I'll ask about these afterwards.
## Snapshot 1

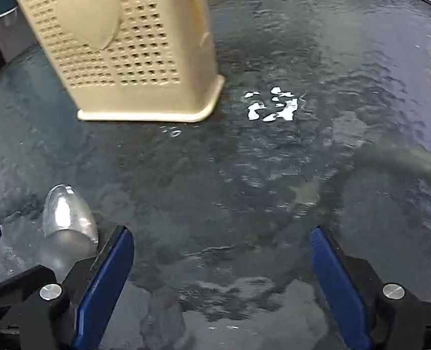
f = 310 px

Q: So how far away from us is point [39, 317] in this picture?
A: About 6.5 centimeters
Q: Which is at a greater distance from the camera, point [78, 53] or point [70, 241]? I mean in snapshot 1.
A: Point [78, 53]
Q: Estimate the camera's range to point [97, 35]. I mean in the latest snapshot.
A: About 19.1 centimeters
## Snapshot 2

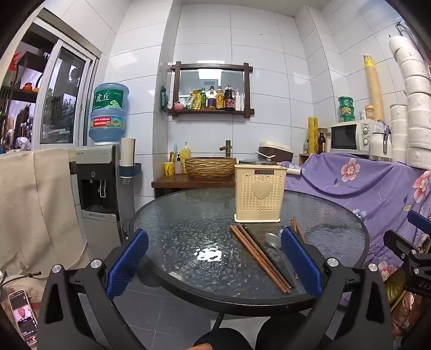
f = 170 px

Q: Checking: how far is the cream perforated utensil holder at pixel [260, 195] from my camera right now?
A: About 43.1 centimeters
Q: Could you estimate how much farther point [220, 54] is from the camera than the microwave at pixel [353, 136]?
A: About 47.9 centimeters
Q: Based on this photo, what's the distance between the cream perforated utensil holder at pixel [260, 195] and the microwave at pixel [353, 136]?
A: About 102.5 centimeters
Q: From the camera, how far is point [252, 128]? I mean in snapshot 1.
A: About 22.4 centimeters
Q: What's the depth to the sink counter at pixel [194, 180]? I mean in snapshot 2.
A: About 109.9 centimeters
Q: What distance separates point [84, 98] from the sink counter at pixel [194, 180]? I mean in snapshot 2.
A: About 104.3 centimeters
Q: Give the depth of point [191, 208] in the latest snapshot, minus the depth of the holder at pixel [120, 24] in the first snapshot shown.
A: 38.1 centimeters
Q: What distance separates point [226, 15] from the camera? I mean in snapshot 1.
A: About 38.0 centimeters
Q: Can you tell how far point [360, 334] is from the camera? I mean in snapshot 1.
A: About 6.8 centimeters
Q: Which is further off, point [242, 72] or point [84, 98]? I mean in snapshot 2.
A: Point [242, 72]
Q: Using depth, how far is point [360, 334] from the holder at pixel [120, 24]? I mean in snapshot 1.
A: About 20.9 centimeters
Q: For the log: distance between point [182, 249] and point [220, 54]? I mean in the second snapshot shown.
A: About 174.9 centimeters
